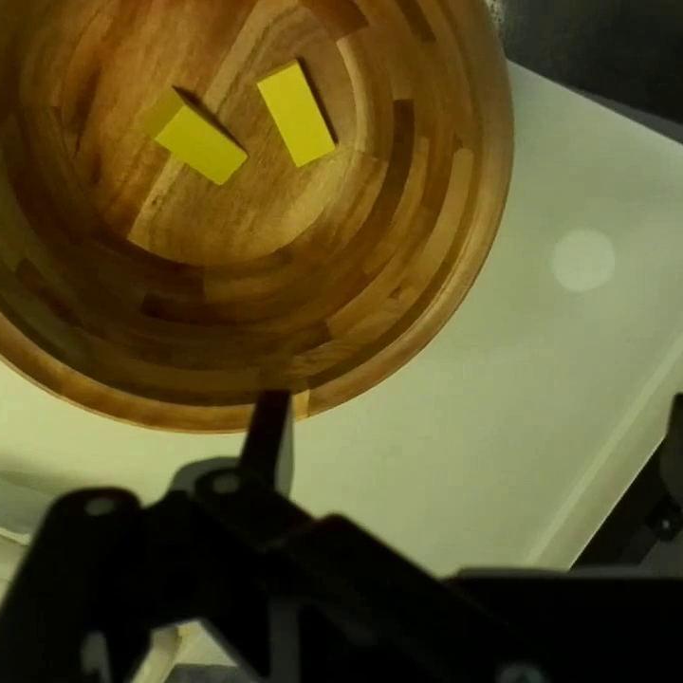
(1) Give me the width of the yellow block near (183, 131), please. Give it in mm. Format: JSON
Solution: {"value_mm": 30}
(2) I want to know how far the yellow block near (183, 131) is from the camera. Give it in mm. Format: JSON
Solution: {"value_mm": 428}
